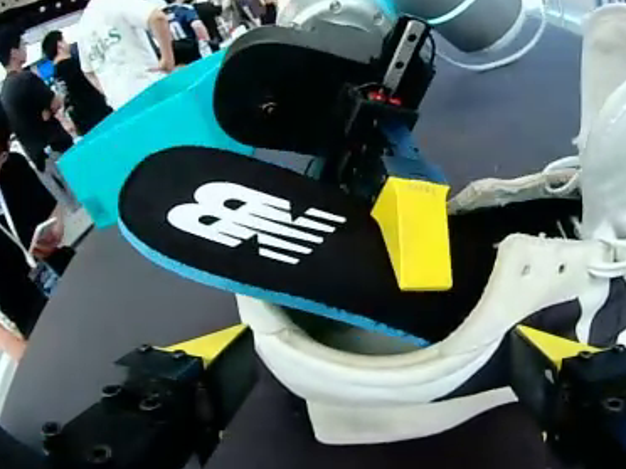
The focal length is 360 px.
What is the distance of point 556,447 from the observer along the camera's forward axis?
0.206ft

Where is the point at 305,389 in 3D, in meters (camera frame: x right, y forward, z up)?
(-0.005, 0.132, -0.061)

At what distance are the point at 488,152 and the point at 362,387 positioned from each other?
11.26 inches

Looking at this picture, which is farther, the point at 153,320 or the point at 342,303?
the point at 153,320

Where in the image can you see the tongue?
[615, 106]

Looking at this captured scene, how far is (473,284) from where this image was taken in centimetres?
12.6

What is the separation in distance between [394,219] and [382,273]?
0.063 feet

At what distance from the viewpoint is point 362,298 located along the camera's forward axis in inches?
4.41

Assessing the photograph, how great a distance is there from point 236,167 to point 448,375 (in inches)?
4.38

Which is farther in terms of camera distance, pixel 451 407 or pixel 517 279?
pixel 451 407

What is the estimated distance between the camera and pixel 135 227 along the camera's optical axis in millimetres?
106

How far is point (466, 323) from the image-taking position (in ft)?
0.345

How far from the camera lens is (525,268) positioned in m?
0.097

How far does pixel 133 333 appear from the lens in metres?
0.312

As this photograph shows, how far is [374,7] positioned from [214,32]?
343.3 cm

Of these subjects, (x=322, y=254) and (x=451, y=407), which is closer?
(x=322, y=254)

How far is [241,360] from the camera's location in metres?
0.104

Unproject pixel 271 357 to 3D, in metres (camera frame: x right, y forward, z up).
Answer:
(-0.017, 0.132, -0.047)

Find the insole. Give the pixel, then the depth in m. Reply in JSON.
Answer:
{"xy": [271, 229], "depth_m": 0.120}
